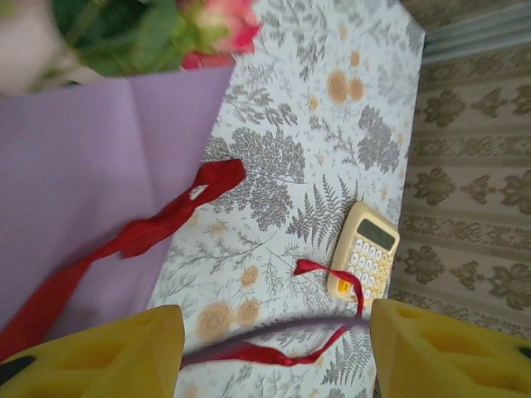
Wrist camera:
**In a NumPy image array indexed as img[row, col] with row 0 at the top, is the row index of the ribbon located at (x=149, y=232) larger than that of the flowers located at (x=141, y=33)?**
Yes.

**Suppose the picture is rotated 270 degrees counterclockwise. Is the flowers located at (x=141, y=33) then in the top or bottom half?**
Top.

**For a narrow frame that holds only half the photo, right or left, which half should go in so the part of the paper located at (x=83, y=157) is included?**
Left.

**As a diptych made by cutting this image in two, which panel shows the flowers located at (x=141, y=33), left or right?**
Left.

